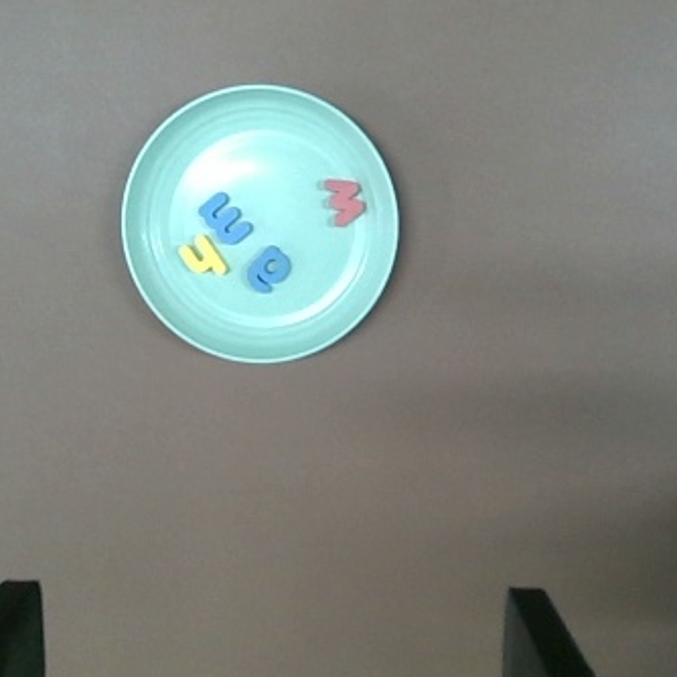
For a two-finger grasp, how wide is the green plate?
20.0 cm
